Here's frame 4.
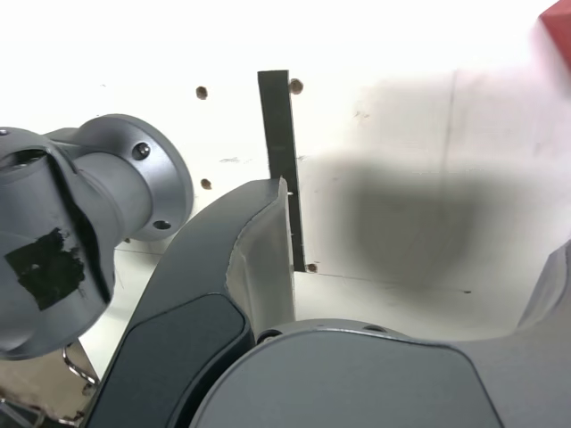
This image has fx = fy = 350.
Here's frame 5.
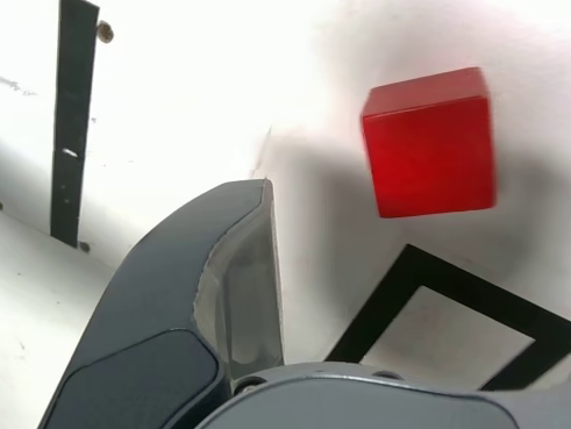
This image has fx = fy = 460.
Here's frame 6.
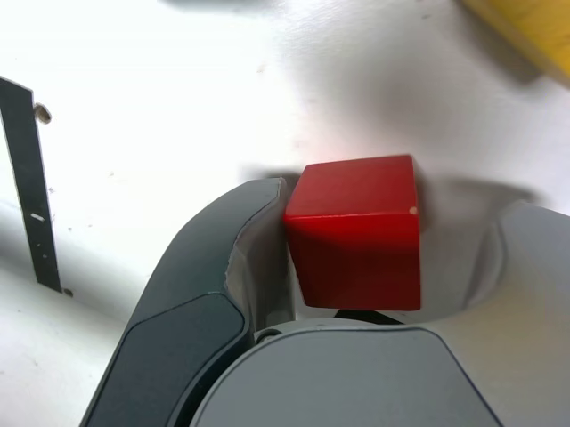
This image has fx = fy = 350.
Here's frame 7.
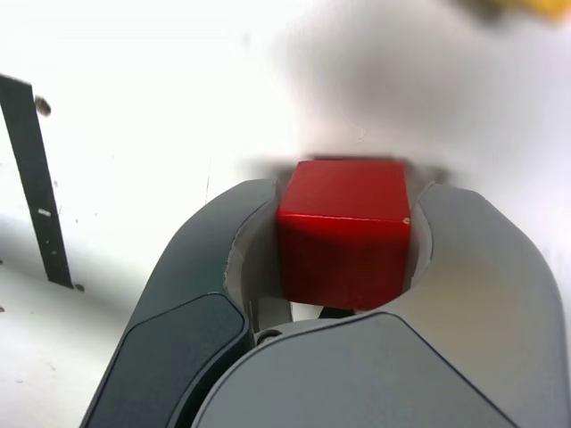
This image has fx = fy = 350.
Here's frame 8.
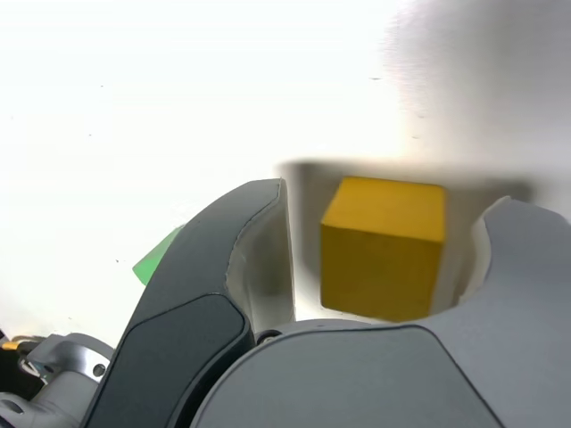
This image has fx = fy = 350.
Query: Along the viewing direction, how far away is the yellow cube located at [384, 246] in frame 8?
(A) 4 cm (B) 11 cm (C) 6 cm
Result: B
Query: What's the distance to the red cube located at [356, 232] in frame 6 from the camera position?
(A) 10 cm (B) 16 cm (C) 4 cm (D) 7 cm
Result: A
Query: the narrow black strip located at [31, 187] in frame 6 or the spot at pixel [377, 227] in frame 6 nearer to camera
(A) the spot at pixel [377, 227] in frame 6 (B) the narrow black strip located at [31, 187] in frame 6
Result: A
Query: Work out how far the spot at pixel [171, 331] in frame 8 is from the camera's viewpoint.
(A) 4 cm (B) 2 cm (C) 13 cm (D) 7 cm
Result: D
